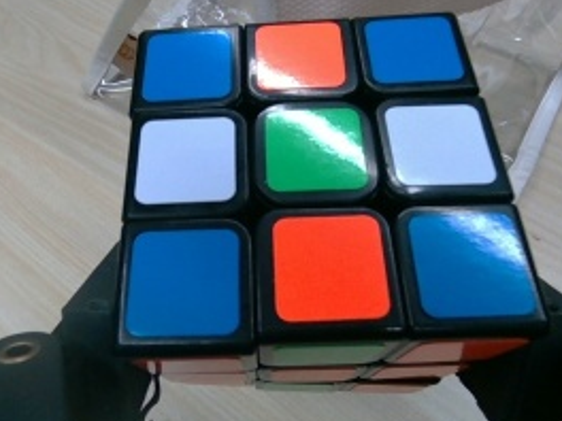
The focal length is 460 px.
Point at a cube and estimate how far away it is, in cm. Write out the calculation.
Position in the image: (328, 175)
Edge pixels: (257, 156), (374, 151)
Size in the image = sqrt((374 - 257)^2 + (156 - 151)^2) = 117 px
Real size: about 1.9 cm
Distance from the camera = focal length * real size / size in the image = 460 * 1.9 / 117 = 7.5 cm
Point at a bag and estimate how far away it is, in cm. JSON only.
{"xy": [543, 39], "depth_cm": 31.8}
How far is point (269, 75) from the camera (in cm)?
8.2
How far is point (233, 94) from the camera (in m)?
0.080
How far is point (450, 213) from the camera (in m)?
0.069
